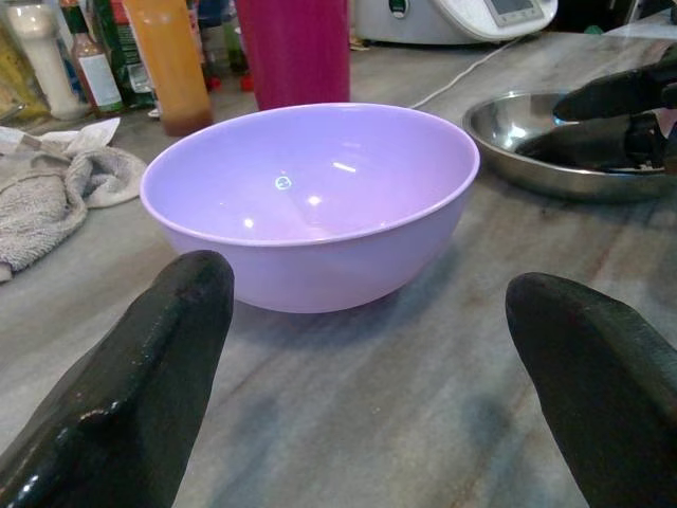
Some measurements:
### Guess how far pixel (144,100) is from the lens. Tell me briefly.
Approximately 50.3 centimeters.

### Let me check the distance from pixel (628,259) to pixel (17,210). Tell me briefly.
Around 34.7 centimeters.

### In this picture, how far from the camera is pixel (17,210)? Answer in a sentence.
The depth is 25.8 centimeters.

### Distance of pixel (414,322) from the lens? Tell me briefly.
About 18.6 centimeters.

